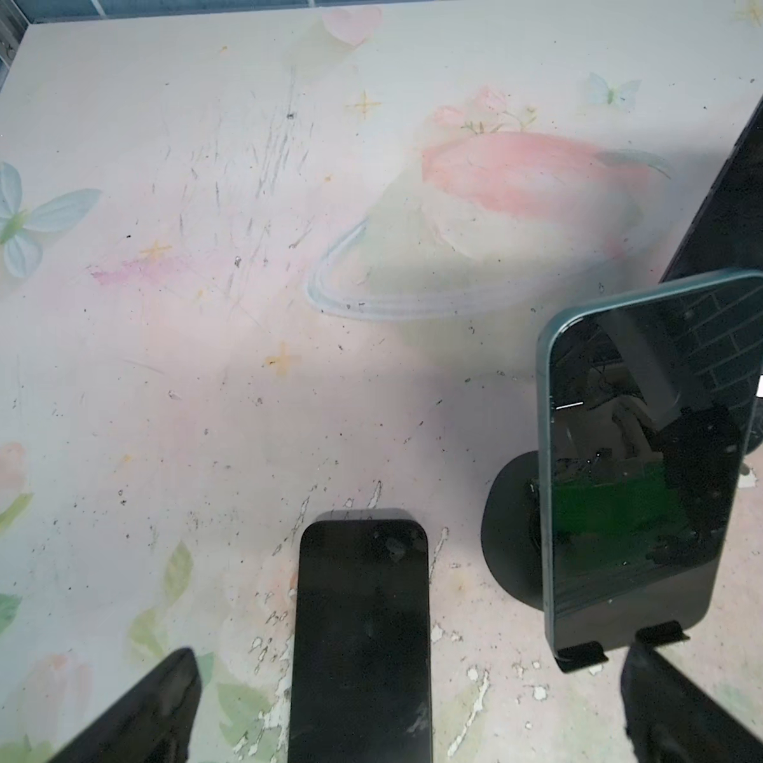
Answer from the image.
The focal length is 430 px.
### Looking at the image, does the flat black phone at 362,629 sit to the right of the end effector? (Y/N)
N.

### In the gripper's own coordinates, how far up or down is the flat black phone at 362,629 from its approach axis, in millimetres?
Down by 106mm.

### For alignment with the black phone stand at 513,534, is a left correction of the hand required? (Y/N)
N.

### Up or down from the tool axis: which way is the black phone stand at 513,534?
Down.

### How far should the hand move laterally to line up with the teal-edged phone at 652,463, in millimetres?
Right by 84mm.

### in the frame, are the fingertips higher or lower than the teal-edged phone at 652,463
Lower.

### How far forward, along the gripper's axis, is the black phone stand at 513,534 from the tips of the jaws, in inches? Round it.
5in.

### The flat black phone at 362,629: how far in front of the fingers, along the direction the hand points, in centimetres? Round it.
9cm.

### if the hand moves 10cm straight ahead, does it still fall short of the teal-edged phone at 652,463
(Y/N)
N.

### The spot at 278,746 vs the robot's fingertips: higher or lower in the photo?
Lower.

